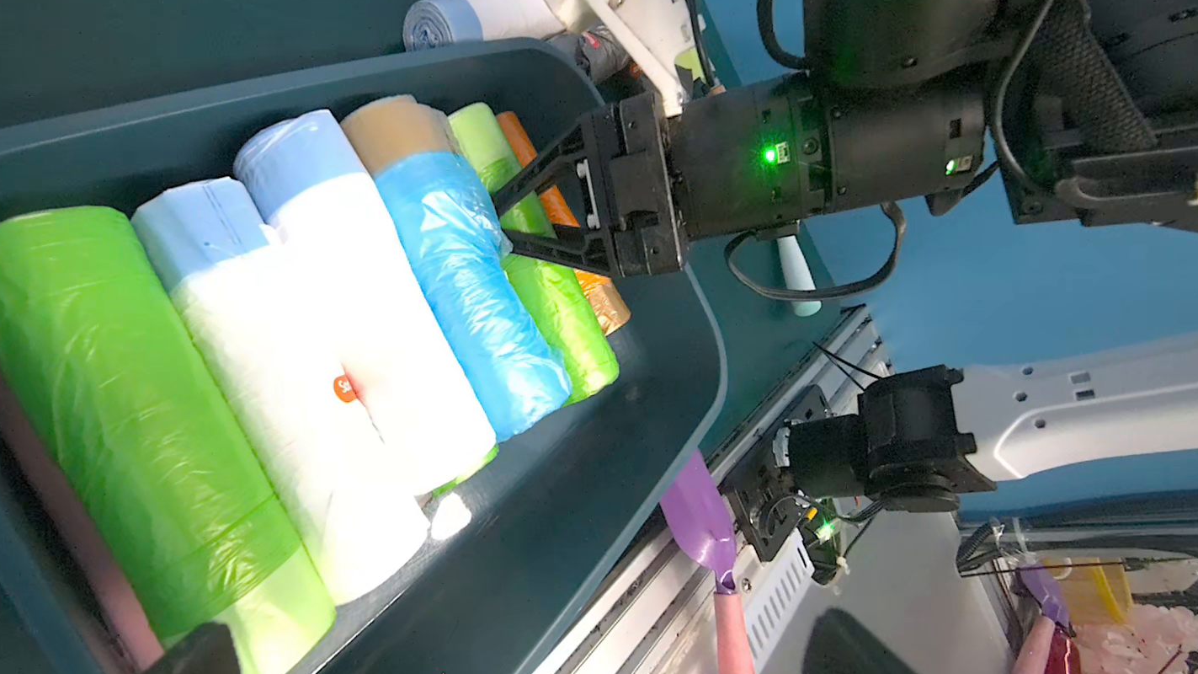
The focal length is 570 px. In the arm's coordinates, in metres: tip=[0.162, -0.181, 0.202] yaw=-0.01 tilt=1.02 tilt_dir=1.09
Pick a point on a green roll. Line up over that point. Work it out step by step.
Green roll: pixel (69, 306)
Where the gripper would land: (307, 595)
Gap right in the picture ≈ -0.078 m
Gap up in the picture ≈ 0.070 m
Picture right, in the arm's axes = (cos(yaw), sin(yaw)) = (cos(-0.01), sin(-0.01)) = (1.000, -0.010)
Picture up, in the arm's axes = (-sin(yaw), cos(yaw)) = (0.010, 1.000)
Move = gap right * picture right + gap up * picture up = -0.078 * (1.000, -0.010) + 0.070 * (0.010, 1.000) = (-0.077, 0.071) m
Target = tip + move = (0.162, -0.181) + (-0.077, 0.071) = (0.085, -0.110) m
Distance to move = sqrt((-0.077)^2 + 0.071^2) = 0.105 m
Lined up to begin with (within 0.02 m)? 0.105 >= 0.02, so no
